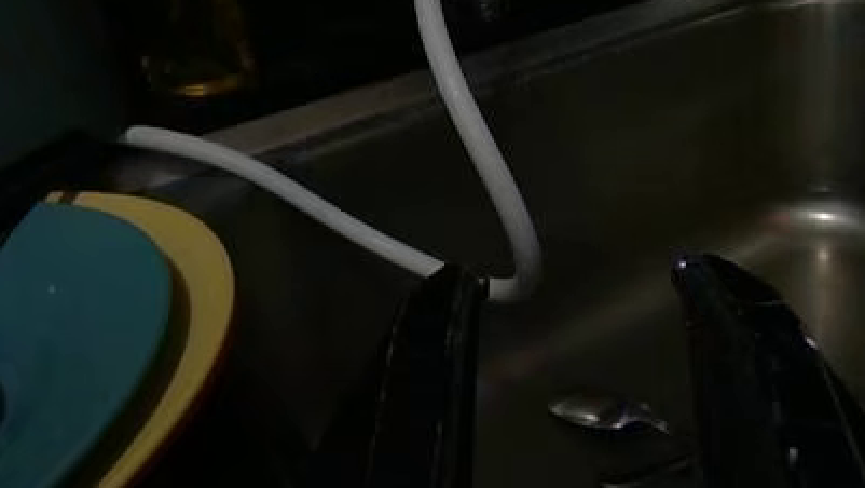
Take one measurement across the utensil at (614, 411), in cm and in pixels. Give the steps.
Physical size ≈ 6.8 cm
Opposite edges: (548, 408), (658, 414)
Apparent size = √((658 − 548)² + (414 − 408)²) = 110 px
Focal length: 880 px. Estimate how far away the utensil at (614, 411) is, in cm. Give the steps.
Distance from the camera = focal length × physical size / apparent size = 880 × 6.8 / 110 = 54.4 cm
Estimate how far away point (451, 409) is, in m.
0.081
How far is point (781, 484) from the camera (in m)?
0.073
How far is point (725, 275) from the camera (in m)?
0.100
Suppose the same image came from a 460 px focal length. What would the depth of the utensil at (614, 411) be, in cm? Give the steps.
Distance from the camera = focal length × physical size / apparent size = 460 × 6.8 / 110 = 28.4 cm
